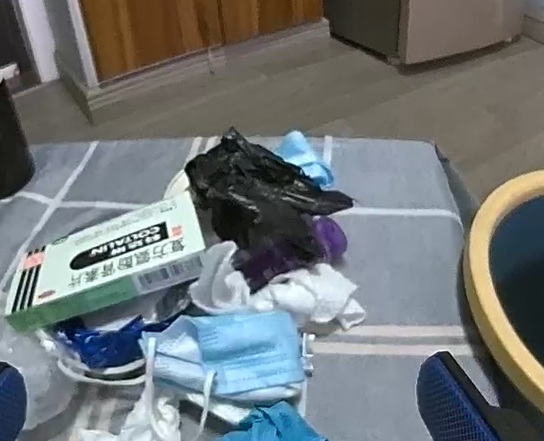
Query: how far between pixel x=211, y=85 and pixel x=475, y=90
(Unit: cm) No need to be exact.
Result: 61 centimeters
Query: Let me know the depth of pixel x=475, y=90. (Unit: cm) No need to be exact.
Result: 104 centimeters
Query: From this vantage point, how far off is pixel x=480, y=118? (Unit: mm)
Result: 949 millimeters
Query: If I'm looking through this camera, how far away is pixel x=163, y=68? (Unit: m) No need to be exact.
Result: 1.01 meters
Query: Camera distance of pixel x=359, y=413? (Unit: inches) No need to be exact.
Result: 10 inches
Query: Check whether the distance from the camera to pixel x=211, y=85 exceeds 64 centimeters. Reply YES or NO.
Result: YES
